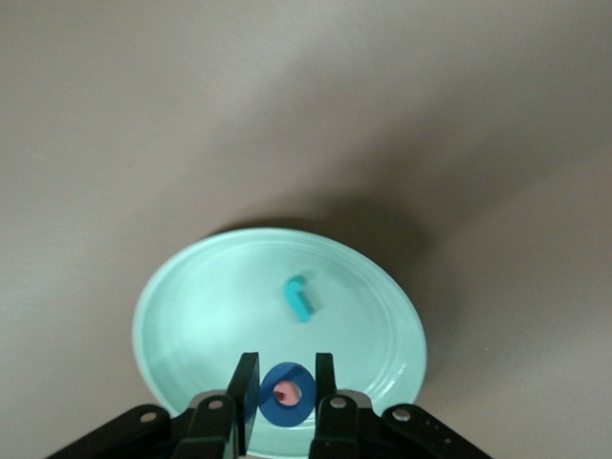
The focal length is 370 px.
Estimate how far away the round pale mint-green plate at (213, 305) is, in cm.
24.3
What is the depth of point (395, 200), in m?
0.230
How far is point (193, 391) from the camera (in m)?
0.281
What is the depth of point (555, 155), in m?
0.213
